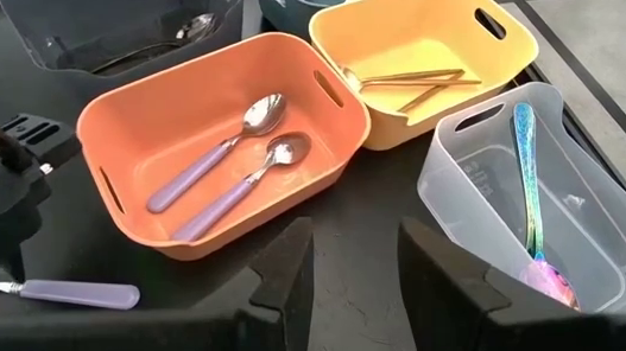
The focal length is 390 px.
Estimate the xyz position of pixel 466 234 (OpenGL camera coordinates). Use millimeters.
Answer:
(129, -50, -323)

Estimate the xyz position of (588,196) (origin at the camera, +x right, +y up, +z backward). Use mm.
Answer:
(252, -19, -348)

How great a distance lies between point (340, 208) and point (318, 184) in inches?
1.64

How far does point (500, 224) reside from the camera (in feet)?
0.90

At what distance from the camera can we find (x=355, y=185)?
373mm

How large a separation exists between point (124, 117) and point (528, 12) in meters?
2.17

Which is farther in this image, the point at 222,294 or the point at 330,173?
the point at 330,173

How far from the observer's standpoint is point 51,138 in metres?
0.25

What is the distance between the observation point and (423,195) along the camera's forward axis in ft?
1.19

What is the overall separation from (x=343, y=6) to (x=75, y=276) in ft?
1.13

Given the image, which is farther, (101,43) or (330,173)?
(101,43)

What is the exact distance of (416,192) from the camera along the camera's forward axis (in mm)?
373

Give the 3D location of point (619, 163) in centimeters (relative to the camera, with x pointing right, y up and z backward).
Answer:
(118.5, 4.8, -147.0)

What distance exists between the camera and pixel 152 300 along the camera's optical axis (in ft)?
1.00

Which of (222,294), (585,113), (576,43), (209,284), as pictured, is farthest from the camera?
(576,43)

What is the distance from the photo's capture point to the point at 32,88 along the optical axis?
408 mm

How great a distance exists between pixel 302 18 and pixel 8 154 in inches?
11.65

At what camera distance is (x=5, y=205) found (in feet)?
0.59

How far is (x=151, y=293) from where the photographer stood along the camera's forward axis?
309 millimetres

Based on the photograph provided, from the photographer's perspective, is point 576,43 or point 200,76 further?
point 576,43

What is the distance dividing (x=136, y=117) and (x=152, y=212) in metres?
0.09

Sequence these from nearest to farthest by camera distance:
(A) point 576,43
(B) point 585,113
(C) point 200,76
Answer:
(C) point 200,76, (B) point 585,113, (A) point 576,43

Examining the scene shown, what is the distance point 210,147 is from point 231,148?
0.068 feet
